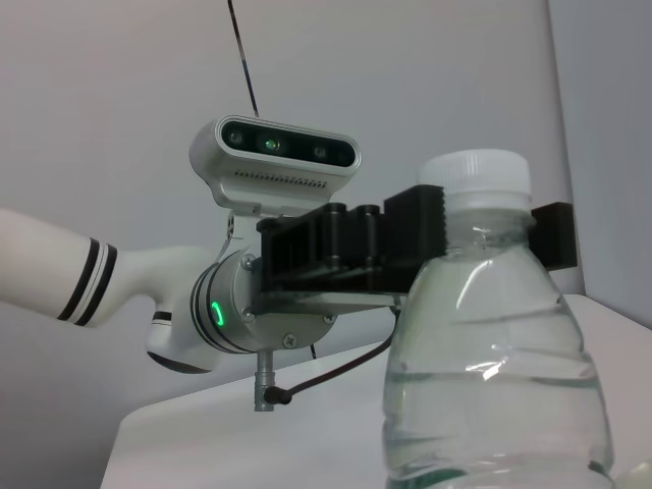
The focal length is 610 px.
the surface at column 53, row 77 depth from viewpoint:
64.9 centimeters
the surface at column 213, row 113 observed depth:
69.5 centimeters
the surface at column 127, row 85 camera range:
66.8 centimeters
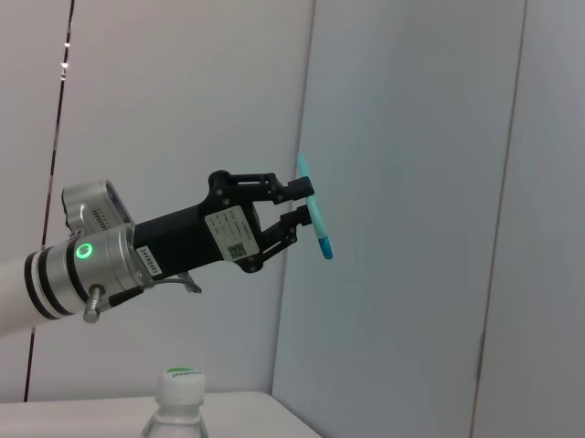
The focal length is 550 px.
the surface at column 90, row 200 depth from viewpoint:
42.7 centimeters
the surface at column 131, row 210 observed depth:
82.1 centimeters
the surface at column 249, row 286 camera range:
89.1 centimeters
